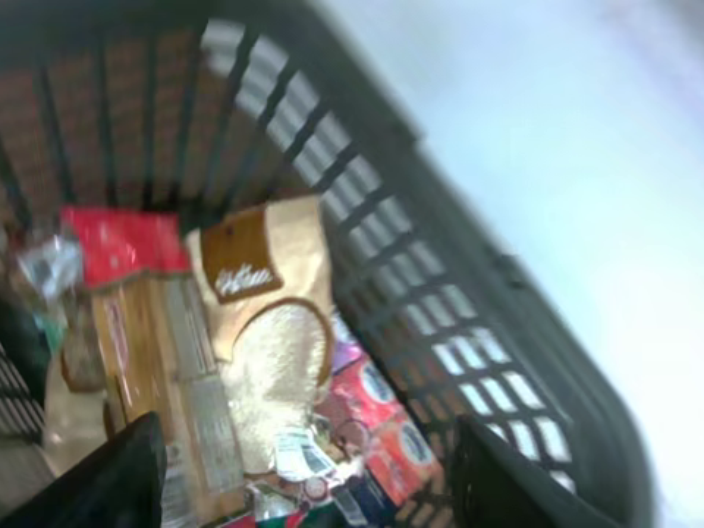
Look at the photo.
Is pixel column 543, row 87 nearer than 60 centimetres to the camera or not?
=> yes
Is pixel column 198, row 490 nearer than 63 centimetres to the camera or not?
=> yes
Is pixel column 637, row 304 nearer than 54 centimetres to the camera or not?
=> yes
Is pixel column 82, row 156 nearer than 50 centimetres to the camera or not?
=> yes
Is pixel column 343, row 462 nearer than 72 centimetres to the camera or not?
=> yes
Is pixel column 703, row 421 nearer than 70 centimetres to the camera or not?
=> yes
